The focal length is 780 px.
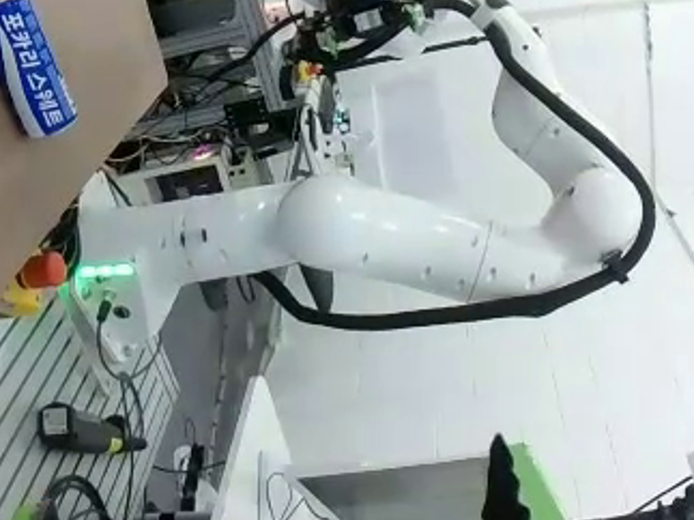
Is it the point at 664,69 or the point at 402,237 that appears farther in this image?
the point at 664,69

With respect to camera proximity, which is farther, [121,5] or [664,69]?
[664,69]

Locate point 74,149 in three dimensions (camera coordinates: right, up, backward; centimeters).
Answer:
(-27.5, 11.5, -75.3)

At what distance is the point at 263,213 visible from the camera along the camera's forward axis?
3.123 feet

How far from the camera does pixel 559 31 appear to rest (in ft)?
14.802

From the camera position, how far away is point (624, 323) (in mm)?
3995

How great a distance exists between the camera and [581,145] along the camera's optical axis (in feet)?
3.096

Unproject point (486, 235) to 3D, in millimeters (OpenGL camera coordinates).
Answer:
(166, 30, -913)

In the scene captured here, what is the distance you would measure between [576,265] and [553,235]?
46 mm

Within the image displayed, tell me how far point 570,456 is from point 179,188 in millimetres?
2050

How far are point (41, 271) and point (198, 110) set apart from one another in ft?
7.009

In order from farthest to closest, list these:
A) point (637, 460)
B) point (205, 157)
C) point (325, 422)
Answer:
1. point (325, 422)
2. point (637, 460)
3. point (205, 157)

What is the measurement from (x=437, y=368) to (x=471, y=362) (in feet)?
0.605

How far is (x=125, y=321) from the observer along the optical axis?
1021mm

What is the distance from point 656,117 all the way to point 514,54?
421.6 cm

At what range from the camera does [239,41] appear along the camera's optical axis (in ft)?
8.435

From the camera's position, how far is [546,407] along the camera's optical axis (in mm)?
3621

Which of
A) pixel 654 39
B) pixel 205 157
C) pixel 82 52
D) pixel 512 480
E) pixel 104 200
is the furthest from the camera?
pixel 654 39

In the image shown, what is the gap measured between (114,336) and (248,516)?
397 millimetres

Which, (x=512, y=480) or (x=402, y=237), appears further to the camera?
(x=402, y=237)

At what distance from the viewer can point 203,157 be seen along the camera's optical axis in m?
2.842

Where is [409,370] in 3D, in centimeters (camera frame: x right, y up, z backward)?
(33.8, -58.2, -409.9)

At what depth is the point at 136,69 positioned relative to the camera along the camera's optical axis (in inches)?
37.38
